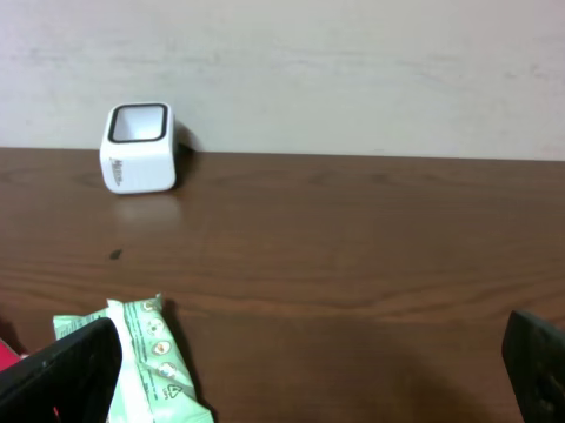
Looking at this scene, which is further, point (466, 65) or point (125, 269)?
point (466, 65)

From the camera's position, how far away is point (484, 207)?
0.464 meters

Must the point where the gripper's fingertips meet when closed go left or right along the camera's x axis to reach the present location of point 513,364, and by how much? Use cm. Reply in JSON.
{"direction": "right", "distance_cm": 5.1}

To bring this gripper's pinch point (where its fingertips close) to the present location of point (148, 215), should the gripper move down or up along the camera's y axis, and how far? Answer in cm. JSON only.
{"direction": "up", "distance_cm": 3.0}

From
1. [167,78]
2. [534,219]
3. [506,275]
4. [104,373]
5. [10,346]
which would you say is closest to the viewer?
[104,373]

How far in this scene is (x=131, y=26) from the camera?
1.772ft

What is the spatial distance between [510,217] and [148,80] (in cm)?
53.1

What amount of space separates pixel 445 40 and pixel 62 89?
0.568m

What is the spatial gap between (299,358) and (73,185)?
0.415 metres

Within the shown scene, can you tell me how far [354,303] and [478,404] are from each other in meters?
0.118

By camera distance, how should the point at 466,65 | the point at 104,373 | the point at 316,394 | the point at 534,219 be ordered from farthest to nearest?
the point at 466,65 → the point at 534,219 → the point at 316,394 → the point at 104,373

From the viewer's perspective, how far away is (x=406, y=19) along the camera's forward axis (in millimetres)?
505

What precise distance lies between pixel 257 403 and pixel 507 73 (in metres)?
0.548

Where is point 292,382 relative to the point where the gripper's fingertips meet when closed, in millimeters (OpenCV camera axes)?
(2, 85, 171)

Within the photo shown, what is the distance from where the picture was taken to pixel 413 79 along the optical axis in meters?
0.545

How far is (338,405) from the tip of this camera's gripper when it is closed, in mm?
185

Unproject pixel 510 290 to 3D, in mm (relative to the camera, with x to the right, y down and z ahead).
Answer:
(209, 73, 337)

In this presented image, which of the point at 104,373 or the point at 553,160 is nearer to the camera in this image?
the point at 104,373

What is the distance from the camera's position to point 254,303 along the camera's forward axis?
33.4 cm

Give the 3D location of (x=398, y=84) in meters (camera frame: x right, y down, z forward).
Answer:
(0.171, -0.188, 0.550)

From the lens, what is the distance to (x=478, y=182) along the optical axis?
52.1 cm

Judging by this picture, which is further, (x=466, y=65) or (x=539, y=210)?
(x=466, y=65)

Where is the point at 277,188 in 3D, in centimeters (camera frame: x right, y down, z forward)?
(-0.6, -3.1, 51.6)

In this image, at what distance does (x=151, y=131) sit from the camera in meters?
0.518

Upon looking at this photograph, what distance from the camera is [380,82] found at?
0.551 m

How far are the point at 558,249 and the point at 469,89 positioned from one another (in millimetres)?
272

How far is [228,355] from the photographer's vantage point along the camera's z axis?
0.288 metres
